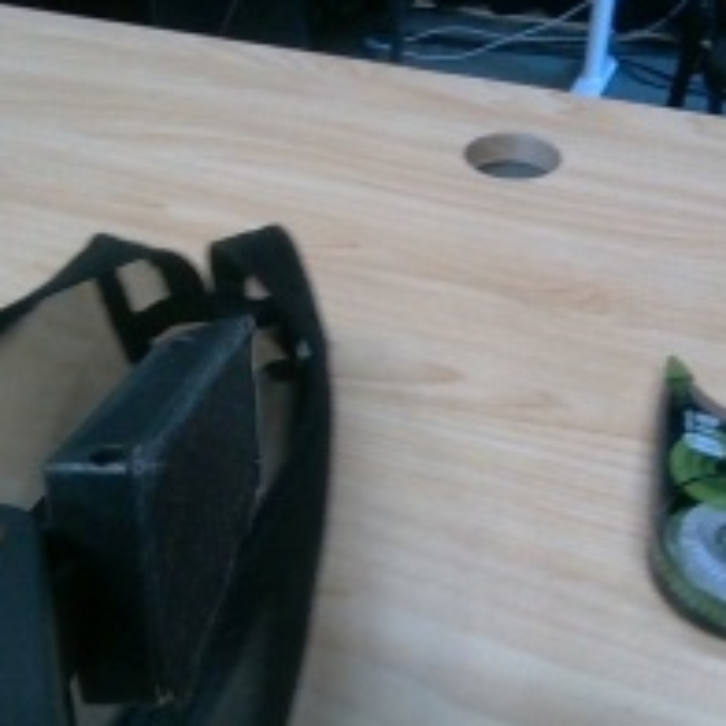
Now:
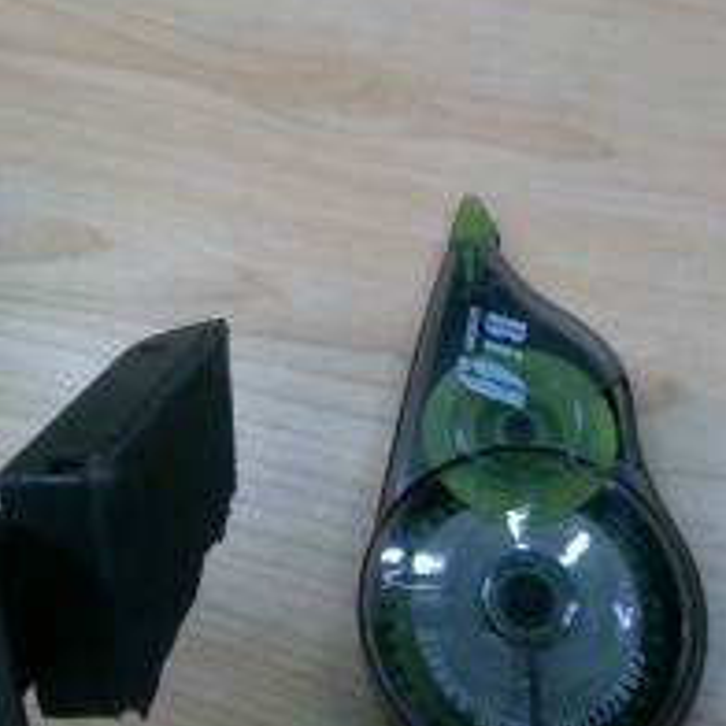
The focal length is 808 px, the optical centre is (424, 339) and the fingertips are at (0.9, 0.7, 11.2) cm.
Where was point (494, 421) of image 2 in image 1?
[708, 463]
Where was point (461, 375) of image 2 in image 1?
[687, 441]
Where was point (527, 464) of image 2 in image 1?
out of view
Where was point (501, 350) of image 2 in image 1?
[707, 431]
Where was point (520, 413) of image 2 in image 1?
[722, 460]
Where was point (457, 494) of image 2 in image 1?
[695, 496]
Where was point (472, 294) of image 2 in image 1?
[685, 403]
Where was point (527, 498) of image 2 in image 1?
out of view
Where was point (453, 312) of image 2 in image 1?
[674, 413]
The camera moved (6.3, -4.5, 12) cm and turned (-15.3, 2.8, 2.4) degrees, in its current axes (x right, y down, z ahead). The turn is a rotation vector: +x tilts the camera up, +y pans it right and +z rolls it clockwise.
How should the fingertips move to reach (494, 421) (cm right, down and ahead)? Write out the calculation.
Same point in image 1: (708, 463)
Lens distortion: small
Corrected for the turn = (708, 463) rotated by (15.3, -2.8, -2.4) degrees = (664, 235)
Parallax in y = 235 - 421 = -186 px
Pixels from centre = 235 - 339 = -104 px
Depth = (focal length · move down - pixels from centre · move ahead) / parallax = (808 · (-4.5) - (-104) · 12) / (-186) = (-3636 - (-1248)) / (-186) = -2388 / (-186) = 12.8 cm
Right of the camera = (x - centre x) · depth / focal length = (494 - 424) · 12.8 / 808 = 1.1 cm
Down from the camera = (y - centre y) · depth / focal length = (421 - 339) · 12.8 / 808 = 1.3 cm
From the fingertips = (right, down, depth) - fingertips = (1.1, 1.3, 12.8) - (0.9, 0.7, 11.2) = (0.2, 0.6, 1.6) cm
Between the fingers? maybe
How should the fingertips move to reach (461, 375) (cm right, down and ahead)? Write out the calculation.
Same point in image 1: (687, 441)
Lens distortion: small
Corrected for the turn = (687, 441) rotated by (15.3, -2.8, -2.4) degrees = (644, 214)
Parallax in x = 644 - 461 = 183 px
Pixels from centre = 644 - 424 = 220 px
Depth = (focal length · move right - pixels from centre · move ahead) / parallax = (808 · 6.3 - 220 · 12) / 183 = (5090.4 - 2640) / 183 = 2450.4 / 183 = 13.4 cm
Right of the camera = (x - centre x) · depth / focal length = (461 - 424) · 13.4 / 808 = 0.6 cm
Down from the camera = (y - centre y) · depth / focal length = (375 - 339) · 13.4 / 808 = 0.6 cm
From the fingertips = (right, down, depth) - fingertips = (0.6, 0.6, 13.4) - (0.9, 0.7, 11.2) = (-0.3, -0.1, 2.2) cm
Between the fingers? no
